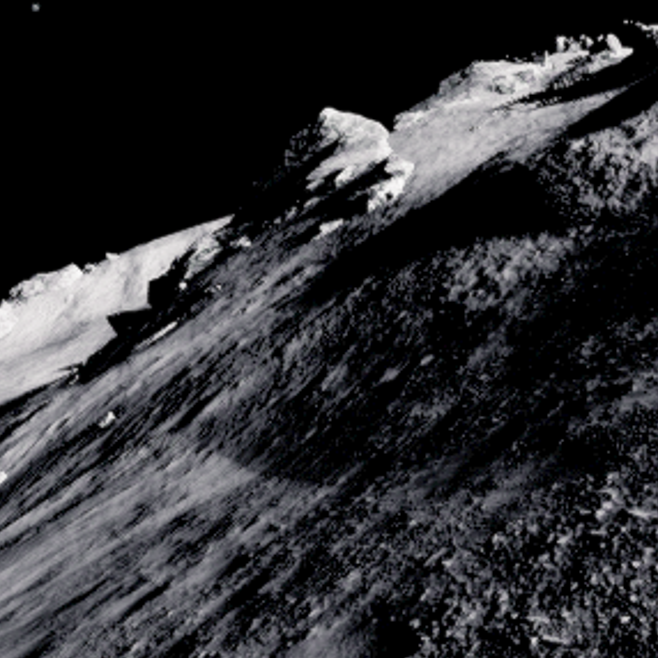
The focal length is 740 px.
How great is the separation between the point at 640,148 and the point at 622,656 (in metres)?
19.9

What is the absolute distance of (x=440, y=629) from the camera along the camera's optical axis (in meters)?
4.01

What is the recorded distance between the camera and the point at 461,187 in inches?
1115

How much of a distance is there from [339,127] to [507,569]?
7448 cm

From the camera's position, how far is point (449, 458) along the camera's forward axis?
7.72 meters

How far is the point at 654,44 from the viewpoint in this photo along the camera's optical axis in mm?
55012

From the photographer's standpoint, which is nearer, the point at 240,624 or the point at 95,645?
the point at 240,624

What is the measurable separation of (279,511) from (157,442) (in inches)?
445

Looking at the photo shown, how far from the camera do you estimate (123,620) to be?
309 inches

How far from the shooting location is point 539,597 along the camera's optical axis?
3759mm

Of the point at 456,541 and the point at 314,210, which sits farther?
the point at 314,210

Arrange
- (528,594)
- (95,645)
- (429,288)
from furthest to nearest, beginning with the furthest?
(429,288) → (95,645) → (528,594)

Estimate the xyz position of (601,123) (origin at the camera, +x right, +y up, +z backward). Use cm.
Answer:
(944, 714, -2415)

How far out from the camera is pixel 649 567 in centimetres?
347

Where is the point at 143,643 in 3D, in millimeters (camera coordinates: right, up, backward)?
(-1550, -2627, -6788)

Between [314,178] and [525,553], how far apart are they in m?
58.4

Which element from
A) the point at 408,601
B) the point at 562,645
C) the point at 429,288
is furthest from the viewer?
the point at 429,288

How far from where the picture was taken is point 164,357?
32.8 metres

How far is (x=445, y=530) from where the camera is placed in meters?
5.59

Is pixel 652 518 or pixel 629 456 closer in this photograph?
pixel 652 518

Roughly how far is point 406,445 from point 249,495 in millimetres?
3172

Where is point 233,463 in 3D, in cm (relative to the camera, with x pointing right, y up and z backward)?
(-181, -253, -1494)

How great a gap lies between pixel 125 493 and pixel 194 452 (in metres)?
1.96
